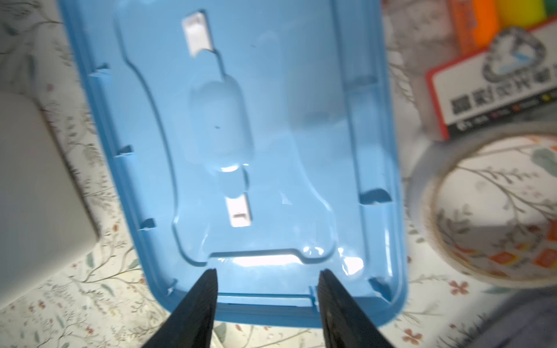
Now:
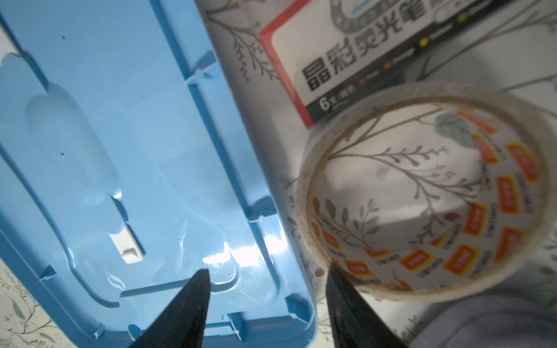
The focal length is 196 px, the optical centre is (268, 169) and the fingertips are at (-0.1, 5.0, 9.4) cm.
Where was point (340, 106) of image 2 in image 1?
[472, 129]
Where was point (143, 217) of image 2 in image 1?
[262, 188]
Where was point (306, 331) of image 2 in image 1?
[387, 310]
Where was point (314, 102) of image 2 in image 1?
[454, 123]
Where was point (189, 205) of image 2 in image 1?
[310, 185]
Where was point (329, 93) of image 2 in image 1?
[467, 118]
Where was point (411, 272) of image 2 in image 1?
[502, 265]
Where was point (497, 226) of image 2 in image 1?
out of view
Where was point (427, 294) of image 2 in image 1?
[521, 280]
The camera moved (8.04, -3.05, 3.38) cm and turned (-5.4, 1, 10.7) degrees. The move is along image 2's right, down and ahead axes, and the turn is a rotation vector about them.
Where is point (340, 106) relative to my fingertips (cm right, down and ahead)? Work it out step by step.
Match in image 1: (472, 129)
Lens distortion: small
With the camera's turn undone = (472, 129) rotated by (5.4, -1, -10.7) degrees = (459, 72)
Shift in x = 459 - 340 = 119 px
Pixels from centre = 459 - 268 = 191 px
Depth = (focal length * move right - pixels from centre * move ahead) / shift = (196 * 8.04 - 191 * 3.38) / 119 = (1575.84 - 645.58) / 119 = 930.26 / 119 = 7.8 cm
Right of the camera = (x - centre x) * depth / focal length = (340 - 268) * 7.8 / 196 = 2.9 cm
Down from the camera = (y - centre y) * depth / focal length = (106 - 169) * 7.8 / 196 = -2.5 cm
From the fingertips = (right, down, depth) - fingertips = (2.9, -2.5, 7.8) - (-0.1, 5.0, 9.4) = (3.0, -7.5, -1.6) cm
Between the fingers? no
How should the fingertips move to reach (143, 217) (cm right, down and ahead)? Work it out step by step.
Match in image 1: (262, 188)
Lens distortion: small
With the camera's turn undone = (262, 188) rotated by (5.4, -1, -10.7) degrees = (261, 171)
Shift in x = 261 - 143 = 118 px
Pixels from centre = 261 - 268 = -7 px
Depth = (focal length * move right - pixels from centre * move ahead) / shift = (196 * 8.04 - (-7) * 3.38) / 118 = (1575.84 - (-23.66)) / 118 = 1599.5 / 118 = 13.6 cm
Right of the camera ~ -8.7 cm
Down from the camera ~ 3.1 cm
From the fingertips = (right, down, depth) - fingertips = (-8.7, 3.1, 13.6) - (-0.1, 5.0, 9.4) = (-8.6, -1.9, 4.2) cm
Between the fingers? no
